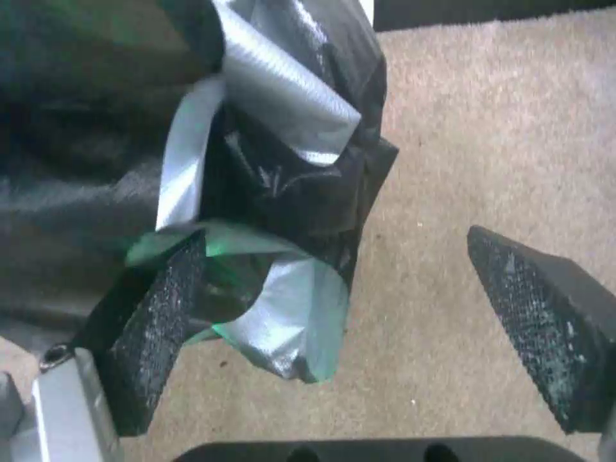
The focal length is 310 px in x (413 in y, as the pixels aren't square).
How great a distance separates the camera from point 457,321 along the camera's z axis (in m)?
0.361

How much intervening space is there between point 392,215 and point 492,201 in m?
0.130

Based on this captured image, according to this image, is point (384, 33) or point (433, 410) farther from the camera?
point (384, 33)

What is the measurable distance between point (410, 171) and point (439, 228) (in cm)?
7.4

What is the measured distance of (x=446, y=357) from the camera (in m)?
0.351

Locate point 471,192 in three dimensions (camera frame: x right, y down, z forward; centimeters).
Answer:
(21.6, -3.9, 41.3)

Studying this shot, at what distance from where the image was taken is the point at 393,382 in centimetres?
34.9

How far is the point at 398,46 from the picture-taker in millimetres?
512

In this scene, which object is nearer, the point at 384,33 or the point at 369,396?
the point at 369,396

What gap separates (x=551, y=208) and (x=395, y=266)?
0.207 metres

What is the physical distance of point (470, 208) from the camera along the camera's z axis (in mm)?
405

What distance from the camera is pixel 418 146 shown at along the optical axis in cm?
44.5

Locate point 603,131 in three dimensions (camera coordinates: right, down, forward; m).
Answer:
(0.400, -0.101, 0.420)

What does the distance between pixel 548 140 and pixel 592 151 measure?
0.052 meters

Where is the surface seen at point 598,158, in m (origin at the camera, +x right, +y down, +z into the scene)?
(0.382, -0.071, 0.407)

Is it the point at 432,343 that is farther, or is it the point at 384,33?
the point at 384,33

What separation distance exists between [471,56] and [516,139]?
130mm

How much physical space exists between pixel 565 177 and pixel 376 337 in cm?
29.8

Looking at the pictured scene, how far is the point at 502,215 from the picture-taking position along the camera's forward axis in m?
0.396

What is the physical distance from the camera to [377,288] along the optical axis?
386 millimetres

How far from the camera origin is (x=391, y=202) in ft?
1.383
